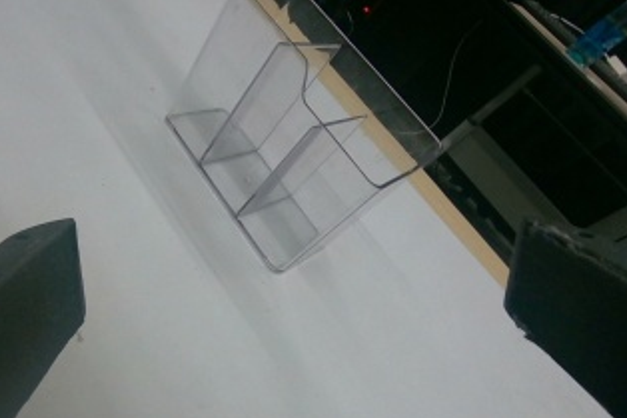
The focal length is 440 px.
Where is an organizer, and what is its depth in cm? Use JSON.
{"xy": [302, 135], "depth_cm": 21.3}
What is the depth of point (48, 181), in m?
0.21
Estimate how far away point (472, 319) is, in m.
0.33
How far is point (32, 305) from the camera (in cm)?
7.0
